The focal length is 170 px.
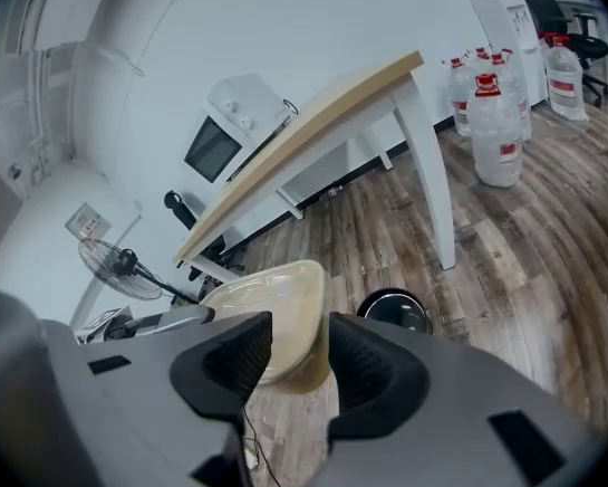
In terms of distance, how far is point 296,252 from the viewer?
1527mm

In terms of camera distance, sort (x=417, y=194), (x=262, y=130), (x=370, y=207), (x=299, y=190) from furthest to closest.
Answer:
(x=299, y=190)
(x=370, y=207)
(x=417, y=194)
(x=262, y=130)

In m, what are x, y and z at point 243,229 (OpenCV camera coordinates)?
(-0.846, -0.191, 2.294)

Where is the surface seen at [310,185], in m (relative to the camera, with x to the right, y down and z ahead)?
(0.073, -0.592, 1.696)

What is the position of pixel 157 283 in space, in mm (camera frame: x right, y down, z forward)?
(-1361, 393, 1272)

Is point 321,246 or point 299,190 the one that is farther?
point 299,190

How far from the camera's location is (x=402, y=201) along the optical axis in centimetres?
106.0

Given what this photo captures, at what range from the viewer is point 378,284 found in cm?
86.9

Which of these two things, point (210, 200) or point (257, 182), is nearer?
point (257, 182)

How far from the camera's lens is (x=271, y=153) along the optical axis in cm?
29.7

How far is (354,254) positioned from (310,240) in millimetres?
492

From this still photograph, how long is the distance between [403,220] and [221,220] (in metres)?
1.005

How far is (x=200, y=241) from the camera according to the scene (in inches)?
21.80

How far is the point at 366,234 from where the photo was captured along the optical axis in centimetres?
112.4

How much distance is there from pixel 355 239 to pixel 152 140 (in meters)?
2.302

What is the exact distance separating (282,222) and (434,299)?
173.8 cm

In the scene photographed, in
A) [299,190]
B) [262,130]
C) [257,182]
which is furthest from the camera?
[299,190]

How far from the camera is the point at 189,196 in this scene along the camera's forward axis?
72.97 inches

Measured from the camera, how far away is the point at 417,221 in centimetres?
90.1

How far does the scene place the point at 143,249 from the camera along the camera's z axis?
6.781 ft

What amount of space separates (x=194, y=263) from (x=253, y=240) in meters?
1.628

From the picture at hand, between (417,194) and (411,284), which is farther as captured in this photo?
(417,194)

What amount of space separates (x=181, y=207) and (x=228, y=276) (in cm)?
145.1
